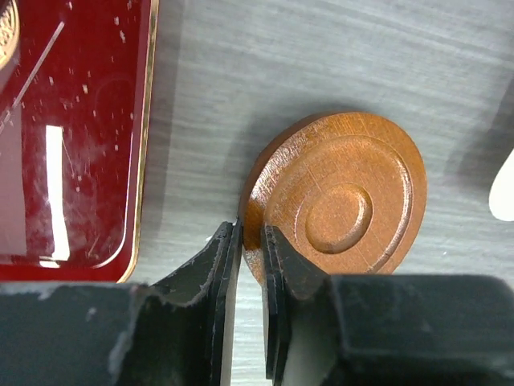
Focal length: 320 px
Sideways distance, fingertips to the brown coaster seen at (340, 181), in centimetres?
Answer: About 4.5 centimetres to the right.
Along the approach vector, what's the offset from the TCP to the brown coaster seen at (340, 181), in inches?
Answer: Still 1.0 inches.
